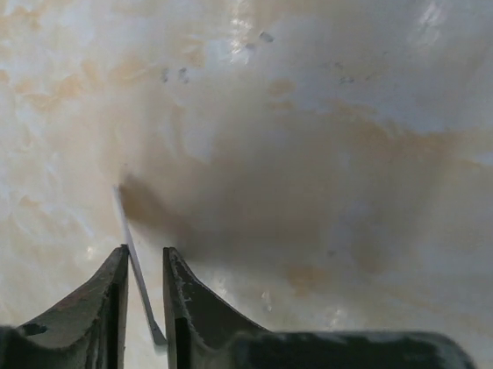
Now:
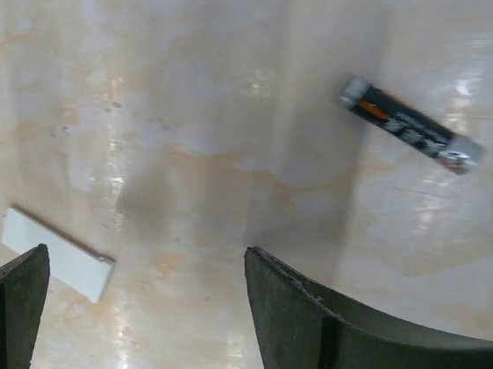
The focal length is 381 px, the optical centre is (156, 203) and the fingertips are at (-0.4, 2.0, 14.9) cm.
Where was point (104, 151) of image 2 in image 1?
[238, 109]
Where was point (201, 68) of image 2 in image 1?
out of view
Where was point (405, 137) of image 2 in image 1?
out of view
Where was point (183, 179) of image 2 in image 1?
[364, 168]
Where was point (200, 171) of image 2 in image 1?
[401, 160]
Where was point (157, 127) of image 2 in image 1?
[330, 77]
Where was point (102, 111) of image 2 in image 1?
[241, 47]
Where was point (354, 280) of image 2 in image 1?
out of view
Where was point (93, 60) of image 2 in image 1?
out of view
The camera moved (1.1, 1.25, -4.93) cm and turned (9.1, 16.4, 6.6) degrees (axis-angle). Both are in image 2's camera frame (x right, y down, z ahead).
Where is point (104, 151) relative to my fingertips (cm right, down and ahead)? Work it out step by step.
Same point in image 1: (238, 109)
Lens distortion: small
Corrected for the turn = (238, 109) rotated by (-9.1, -16.4, -6.6) degrees = (120, 170)
Parallax in y = 170 − 151 = 19 px
Pixels from centre = 170 − 203 = -33 px
Depth = (focal length × move down − pixels from centre × move ahead) ÷ parallax = (381 × 1.25 − (-33) × (-4.93)) ÷ 19 = (476.25 − 162.69) ÷ 19 = 313.56 ÷ 19 = 16.5 cm
Right of the camera = (x − centre x) × depth ÷ focal length = (104 − 156) × 16.5 ÷ 381 = -2.3 cm
Down from the camera = (y − centre y) × depth ÷ focal length = (151 − 203) × 16.5 ÷ 381 = -2.3 cm
Offset = (right, down, depth) − fingertips = (-2.3, -2.3, 16.5) − (-0.4, 2.0, 14.9) = (-1.9, -4.3, 1.6) cm
Would closing now pinch that exact spot? no
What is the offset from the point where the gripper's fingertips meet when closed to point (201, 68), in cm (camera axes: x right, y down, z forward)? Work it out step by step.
Same point in image 1: out of view, so can't triangulate
Estimated depth ≈ 13.5 cm
Right of the camera = (x − centre x) × depth ÷ focal length = (201 − 156) × 13.5 ÷ 381 = 1.6 cm
Down from the camera = (y − centre y) × depth ÷ focal length = (68 − 203) × 13.5 ÷ 381 = -4.8 cm
Offset = (right, down, depth) − fingertips = (1.6, -4.8, 13.5) − (-0.4, 2.0, 14.9) = (2.0, -6.8, -1.4) cm
Would closing now pinch that exact spot? no
